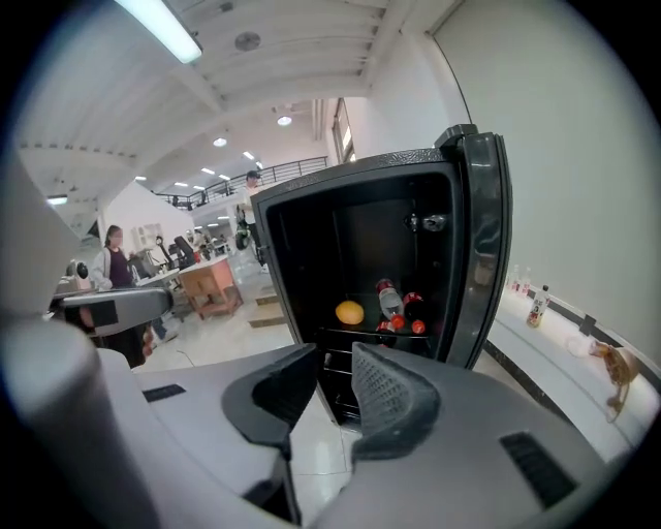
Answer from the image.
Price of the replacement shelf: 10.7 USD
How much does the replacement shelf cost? 10.7 USD
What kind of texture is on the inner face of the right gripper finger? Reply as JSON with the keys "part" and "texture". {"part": "right gripper finger", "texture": "bumpy grid"}
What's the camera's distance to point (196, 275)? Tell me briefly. Close to 170.8 centimeters.
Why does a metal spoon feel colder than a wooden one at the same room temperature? Metal conducts heat away from your hand faster than wood does.
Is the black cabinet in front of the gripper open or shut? The black cabinet is open.
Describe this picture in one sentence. A robot gripper faces a small black cabinet holding a round yellow-orange item and some bottles, in a bright white indoor space with people in the background.
